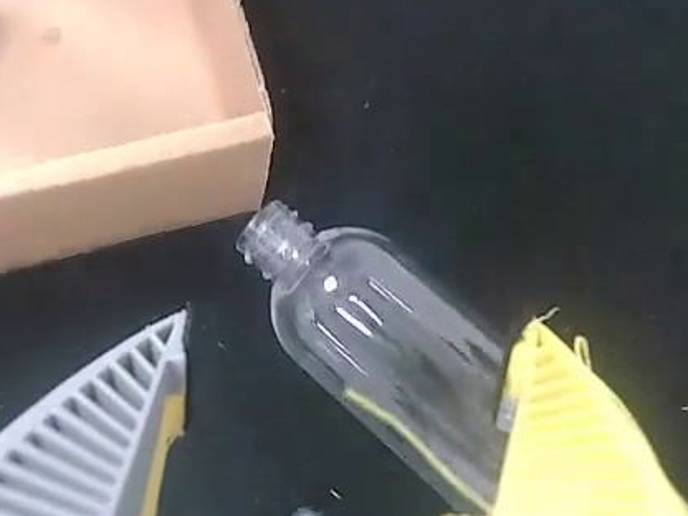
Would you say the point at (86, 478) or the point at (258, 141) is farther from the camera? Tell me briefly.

My answer is the point at (258, 141).

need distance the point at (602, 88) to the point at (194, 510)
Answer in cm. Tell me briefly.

Close to 19.0 cm.

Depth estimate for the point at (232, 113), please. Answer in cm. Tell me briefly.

I'd estimate 22.6 cm.

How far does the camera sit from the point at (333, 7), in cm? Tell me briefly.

Approximately 26.1 cm.

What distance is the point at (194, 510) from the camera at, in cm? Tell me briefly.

The point at (194, 510) sits about 20.6 cm away.

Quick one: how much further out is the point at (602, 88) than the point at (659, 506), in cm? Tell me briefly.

About 17.4 cm further away.

